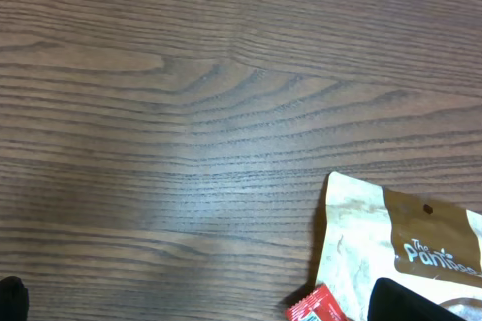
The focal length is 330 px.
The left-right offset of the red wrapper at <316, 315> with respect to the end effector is 8.1 cm to the right.
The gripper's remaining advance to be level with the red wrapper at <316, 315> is 8.1 cm.
